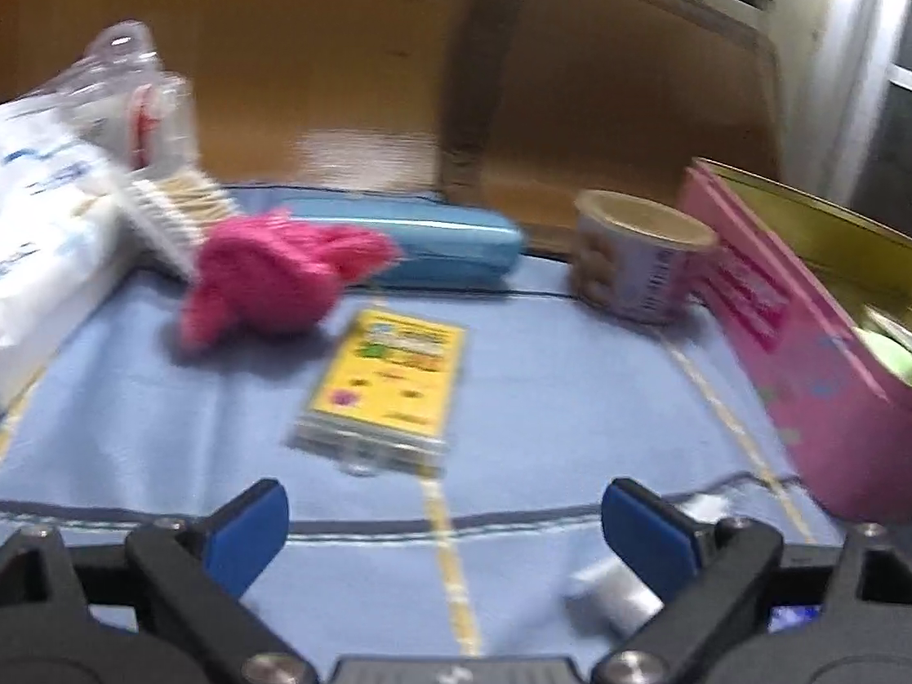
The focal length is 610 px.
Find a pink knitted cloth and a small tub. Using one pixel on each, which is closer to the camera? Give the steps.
Pink knitted cloth: at (277, 277), depth ≈ 23.8 cm
Small tub: at (644, 256), depth ≈ 32.1 cm
Compare the depths: 23.8 < 32.1
Closer to the camera: pink knitted cloth
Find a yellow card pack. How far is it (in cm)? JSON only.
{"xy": [387, 391], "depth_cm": 22.7}
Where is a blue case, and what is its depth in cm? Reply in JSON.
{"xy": [440, 252], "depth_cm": 32.0}
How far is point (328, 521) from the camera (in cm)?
18.2
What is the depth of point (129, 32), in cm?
37.4
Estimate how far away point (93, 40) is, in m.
0.388
